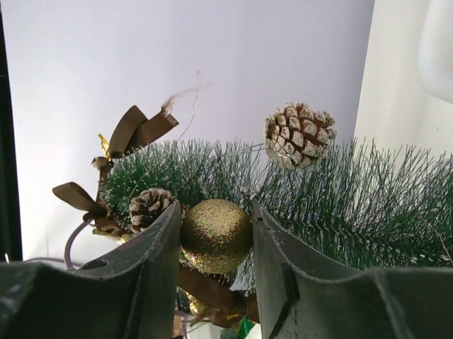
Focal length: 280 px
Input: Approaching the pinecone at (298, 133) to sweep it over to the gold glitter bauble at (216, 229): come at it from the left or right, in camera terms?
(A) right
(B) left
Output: (A)
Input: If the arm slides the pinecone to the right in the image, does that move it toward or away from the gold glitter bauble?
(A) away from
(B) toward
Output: (A)
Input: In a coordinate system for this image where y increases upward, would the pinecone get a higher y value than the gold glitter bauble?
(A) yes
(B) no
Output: (A)
